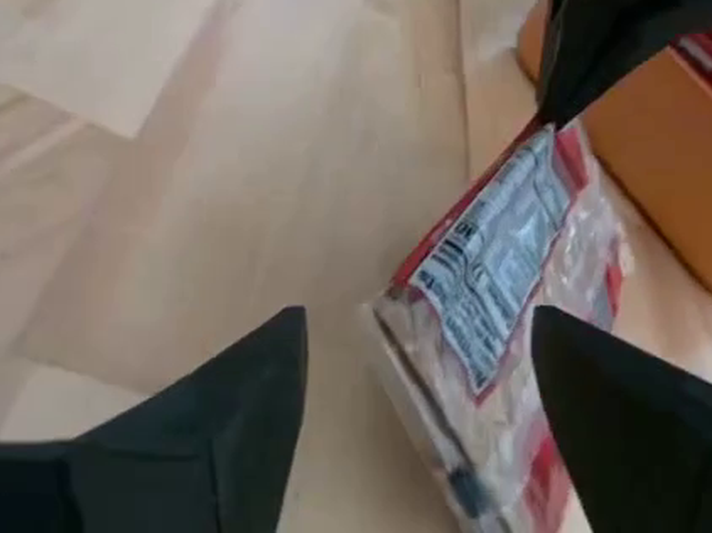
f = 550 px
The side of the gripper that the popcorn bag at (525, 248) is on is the right.
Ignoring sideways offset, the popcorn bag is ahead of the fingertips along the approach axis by three inches.
